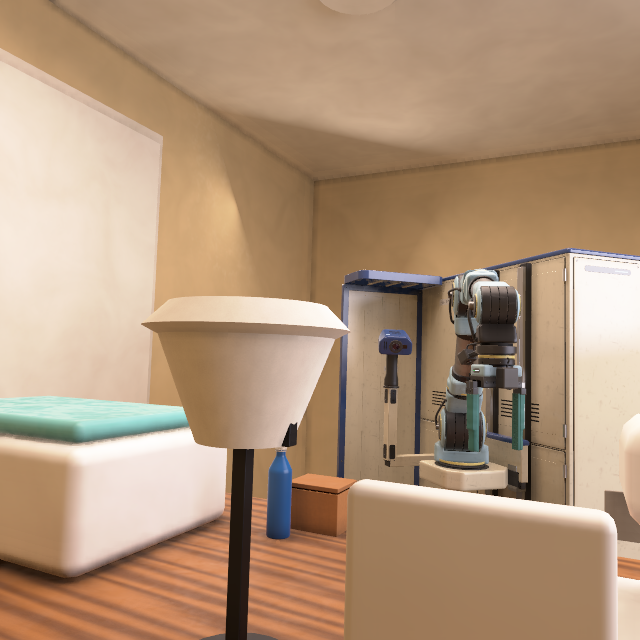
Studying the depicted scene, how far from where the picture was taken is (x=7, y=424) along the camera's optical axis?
3.434 ft

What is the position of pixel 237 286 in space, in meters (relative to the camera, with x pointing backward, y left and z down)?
(-3.723, 0.561, -0.228)

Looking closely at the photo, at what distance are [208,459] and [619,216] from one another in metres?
3.522

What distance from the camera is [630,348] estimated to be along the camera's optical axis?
144.8cm

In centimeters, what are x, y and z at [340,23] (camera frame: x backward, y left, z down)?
(-252.6, -9.5, -136.7)

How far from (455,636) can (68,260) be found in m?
2.307

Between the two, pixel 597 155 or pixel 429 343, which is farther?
pixel 597 155

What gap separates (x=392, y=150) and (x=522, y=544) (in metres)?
3.795

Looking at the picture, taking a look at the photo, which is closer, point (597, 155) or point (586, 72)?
point (586, 72)

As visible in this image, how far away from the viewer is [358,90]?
3.148 metres

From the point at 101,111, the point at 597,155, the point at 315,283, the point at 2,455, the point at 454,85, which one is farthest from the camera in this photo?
the point at 315,283

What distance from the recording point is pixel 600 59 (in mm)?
2756

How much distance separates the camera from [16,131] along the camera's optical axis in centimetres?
219.8

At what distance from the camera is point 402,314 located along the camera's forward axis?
206.4cm

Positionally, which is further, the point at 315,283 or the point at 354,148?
the point at 315,283

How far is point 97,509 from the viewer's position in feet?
3.118

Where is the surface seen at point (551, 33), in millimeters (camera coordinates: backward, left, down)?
(-2553, -1079, -1335)

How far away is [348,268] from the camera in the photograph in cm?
456.5

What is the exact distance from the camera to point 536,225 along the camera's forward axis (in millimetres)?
3943

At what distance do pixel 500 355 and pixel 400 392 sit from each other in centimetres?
111.8

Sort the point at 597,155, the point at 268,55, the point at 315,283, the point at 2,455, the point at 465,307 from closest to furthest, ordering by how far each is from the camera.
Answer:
the point at 2,455, the point at 465,307, the point at 268,55, the point at 597,155, the point at 315,283

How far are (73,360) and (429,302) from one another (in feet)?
5.169

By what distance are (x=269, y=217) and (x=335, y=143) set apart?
2.361 feet
